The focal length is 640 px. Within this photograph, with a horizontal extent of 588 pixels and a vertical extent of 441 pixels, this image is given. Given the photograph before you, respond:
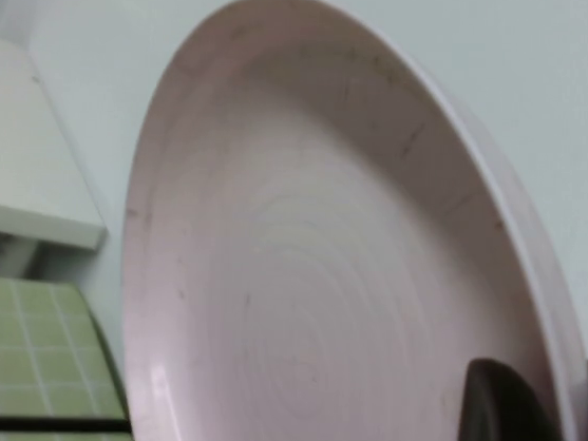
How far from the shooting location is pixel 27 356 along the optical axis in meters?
0.52

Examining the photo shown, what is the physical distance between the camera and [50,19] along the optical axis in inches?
41.46

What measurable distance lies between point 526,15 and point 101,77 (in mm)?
613

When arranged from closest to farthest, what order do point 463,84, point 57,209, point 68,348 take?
point 463,84 → point 68,348 → point 57,209

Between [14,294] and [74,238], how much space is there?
6.71 inches

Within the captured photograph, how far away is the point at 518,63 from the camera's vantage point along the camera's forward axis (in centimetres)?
37.0

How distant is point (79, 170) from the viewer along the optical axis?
838 millimetres

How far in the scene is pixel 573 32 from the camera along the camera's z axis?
0.35 meters

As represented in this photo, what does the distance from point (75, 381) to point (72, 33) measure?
62.0 centimetres

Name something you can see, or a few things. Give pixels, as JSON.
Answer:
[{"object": "plate", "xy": [336, 273]}]

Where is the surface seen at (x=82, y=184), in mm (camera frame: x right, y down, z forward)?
(-268, -46, 812)

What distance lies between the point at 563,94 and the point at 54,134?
2.410 ft

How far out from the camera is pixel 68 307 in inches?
23.54

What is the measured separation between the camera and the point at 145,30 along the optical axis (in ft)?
2.52

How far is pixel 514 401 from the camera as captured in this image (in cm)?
9.8

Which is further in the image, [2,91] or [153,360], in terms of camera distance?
[2,91]

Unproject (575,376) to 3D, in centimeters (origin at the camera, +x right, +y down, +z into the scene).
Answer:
(4.7, 2.6, 10.8)

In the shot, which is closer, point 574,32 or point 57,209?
point 574,32
